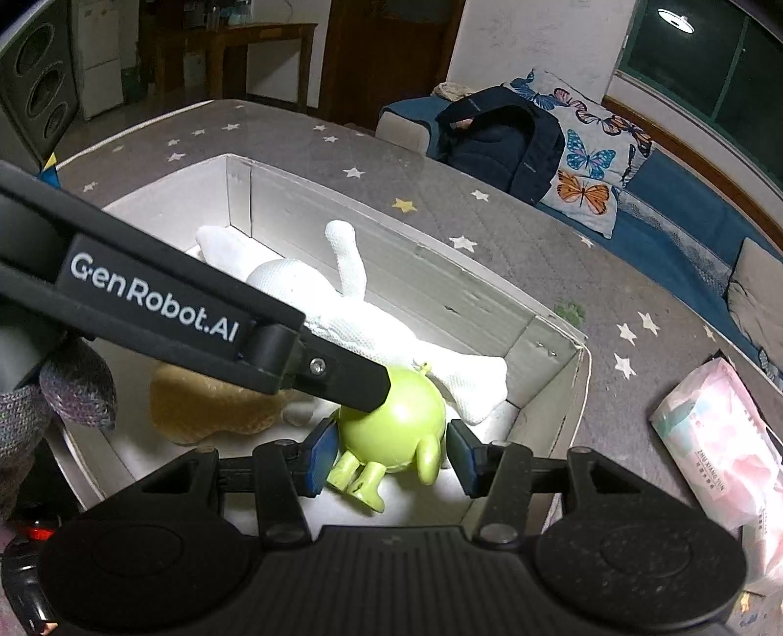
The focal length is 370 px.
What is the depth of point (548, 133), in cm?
89.7
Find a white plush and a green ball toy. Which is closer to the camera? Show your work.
White plush: at (346, 321), depth ≈ 18.1 cm
Green ball toy: at (403, 431), depth ≈ 12.9 cm
Comparison: 12.9 < 18.1
Answer: green ball toy
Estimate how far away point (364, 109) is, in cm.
209.0
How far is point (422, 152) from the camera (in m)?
1.052
